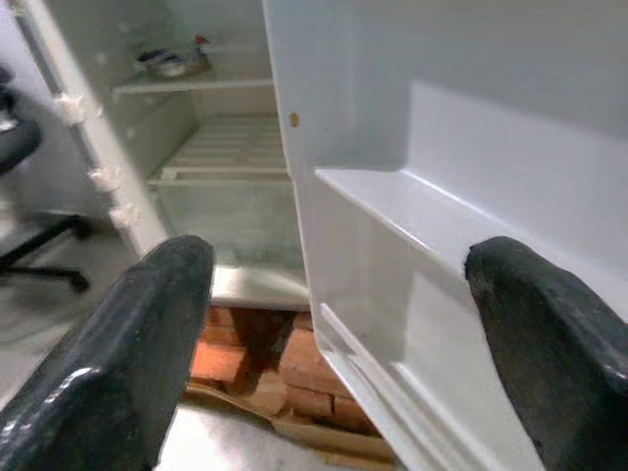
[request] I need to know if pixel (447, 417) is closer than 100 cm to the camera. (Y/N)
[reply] Y
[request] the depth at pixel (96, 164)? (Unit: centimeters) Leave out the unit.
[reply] 65.4
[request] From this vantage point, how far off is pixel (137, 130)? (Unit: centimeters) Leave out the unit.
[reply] 73.0
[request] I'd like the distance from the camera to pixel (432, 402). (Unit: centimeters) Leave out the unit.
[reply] 49.7
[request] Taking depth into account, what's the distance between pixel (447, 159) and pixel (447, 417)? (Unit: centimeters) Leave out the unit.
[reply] 32.0
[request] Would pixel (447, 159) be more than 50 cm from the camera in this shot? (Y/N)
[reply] N
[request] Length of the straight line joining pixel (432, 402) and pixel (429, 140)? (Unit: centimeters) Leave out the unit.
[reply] 33.4
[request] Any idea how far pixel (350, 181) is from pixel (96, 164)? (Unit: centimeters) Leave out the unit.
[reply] 47.4
